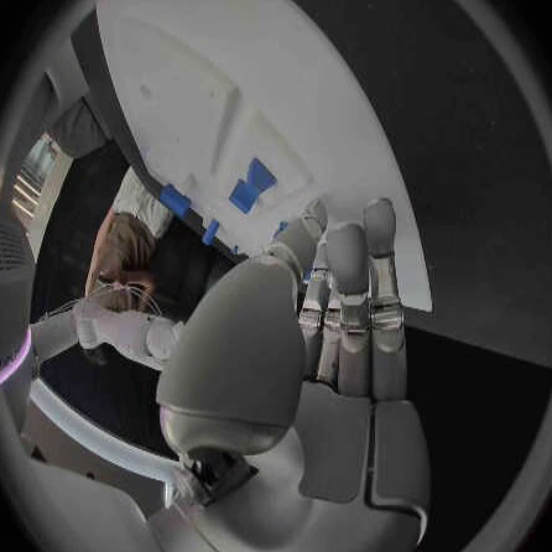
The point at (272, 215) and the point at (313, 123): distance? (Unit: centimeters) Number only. 10.9
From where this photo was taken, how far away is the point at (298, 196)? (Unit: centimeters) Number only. 13.0
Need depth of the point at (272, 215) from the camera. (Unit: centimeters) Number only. 18.0
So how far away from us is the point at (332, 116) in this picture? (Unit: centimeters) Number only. 6.7
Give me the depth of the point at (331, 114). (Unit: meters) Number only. 0.066
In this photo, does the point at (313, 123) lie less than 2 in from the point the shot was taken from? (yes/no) no
